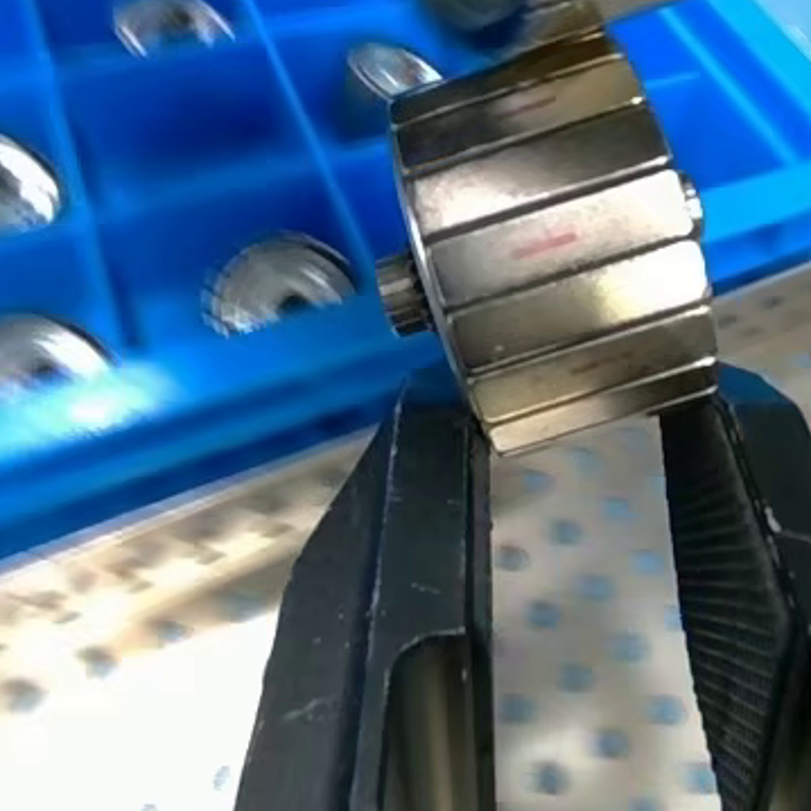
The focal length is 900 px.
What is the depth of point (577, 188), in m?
0.078
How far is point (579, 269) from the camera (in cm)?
7.8
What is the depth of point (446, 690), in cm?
6.2
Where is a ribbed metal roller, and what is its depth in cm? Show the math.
Pixel: (552, 263)
Endpoints: (473, 76), (607, 421)
Size in pixels = sqrt((607 - 473)**2 + (421 - 76)**2) = 370 px
Real size ~ 3.5 cm
Depth = focal length * real size / size in pixels = 900 * 3.5 / 370 = 8.5 cm
